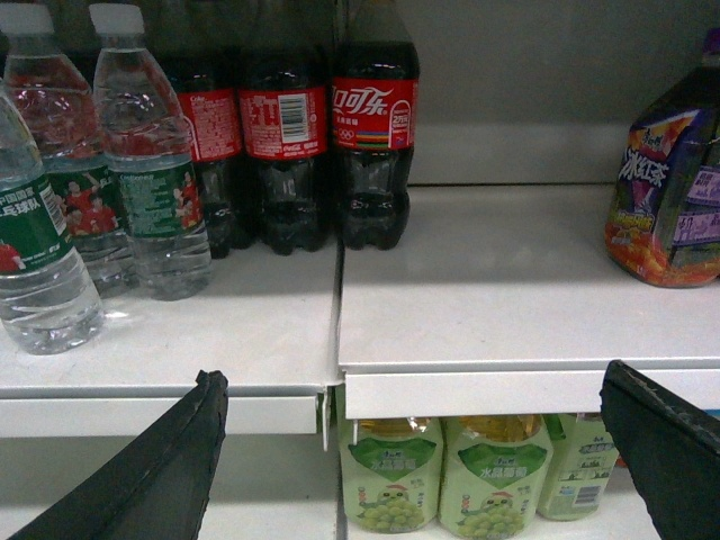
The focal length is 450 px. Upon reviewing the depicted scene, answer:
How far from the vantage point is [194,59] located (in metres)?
0.370

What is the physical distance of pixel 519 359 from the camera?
30.6cm

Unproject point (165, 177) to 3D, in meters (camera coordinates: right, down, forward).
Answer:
(-0.153, -0.077, 0.337)

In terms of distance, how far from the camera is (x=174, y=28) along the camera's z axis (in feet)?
1.206

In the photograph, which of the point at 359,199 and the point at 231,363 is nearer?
the point at 231,363

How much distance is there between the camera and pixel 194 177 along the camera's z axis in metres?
0.368

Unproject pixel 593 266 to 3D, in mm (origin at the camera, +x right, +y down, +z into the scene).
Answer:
(213, -13, 424)

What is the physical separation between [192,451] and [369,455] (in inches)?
13.59

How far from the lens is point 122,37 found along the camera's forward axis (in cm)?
30.3

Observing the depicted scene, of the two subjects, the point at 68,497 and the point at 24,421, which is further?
the point at 24,421

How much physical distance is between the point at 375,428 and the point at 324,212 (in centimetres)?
21.1

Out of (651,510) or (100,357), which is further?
(100,357)

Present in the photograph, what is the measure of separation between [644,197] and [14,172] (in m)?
0.458

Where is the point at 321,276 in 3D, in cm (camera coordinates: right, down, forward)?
(-4.5, -0.3, 42.7)

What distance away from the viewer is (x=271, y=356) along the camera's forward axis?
1.081 feet

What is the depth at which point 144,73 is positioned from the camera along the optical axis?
0.314 metres

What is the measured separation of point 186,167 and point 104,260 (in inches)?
4.29

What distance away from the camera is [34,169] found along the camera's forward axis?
0.280m

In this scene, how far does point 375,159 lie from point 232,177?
0.441ft

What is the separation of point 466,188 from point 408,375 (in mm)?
364

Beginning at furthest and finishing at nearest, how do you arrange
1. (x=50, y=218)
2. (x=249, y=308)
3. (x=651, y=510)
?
1. (x=249, y=308)
2. (x=50, y=218)
3. (x=651, y=510)

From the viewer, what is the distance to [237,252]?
0.461 m

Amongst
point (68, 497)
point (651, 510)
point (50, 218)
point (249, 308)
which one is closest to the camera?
point (68, 497)
